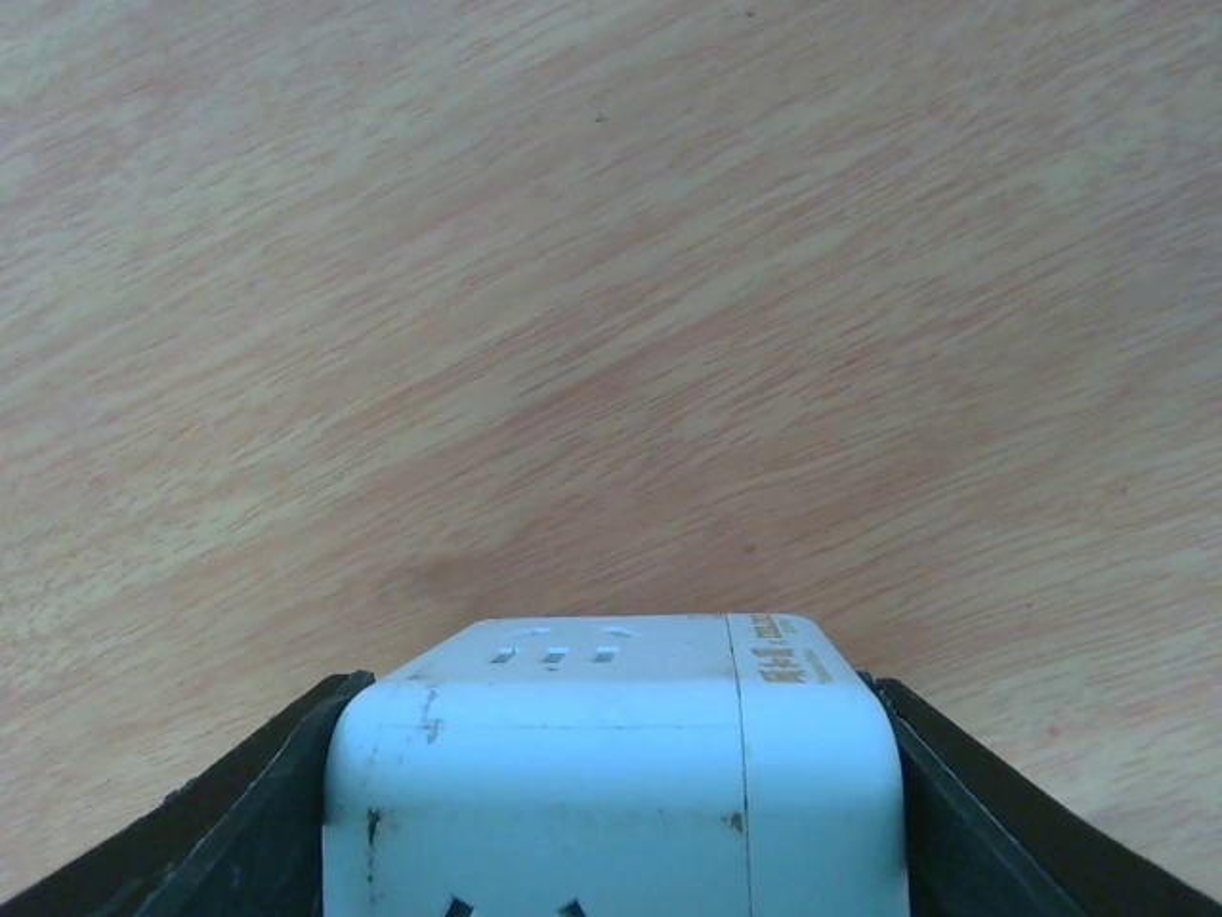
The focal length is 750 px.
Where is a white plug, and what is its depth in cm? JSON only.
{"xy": [676, 765], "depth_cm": 6.8}
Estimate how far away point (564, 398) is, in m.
0.13
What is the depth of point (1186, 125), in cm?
11.7
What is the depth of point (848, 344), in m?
0.12
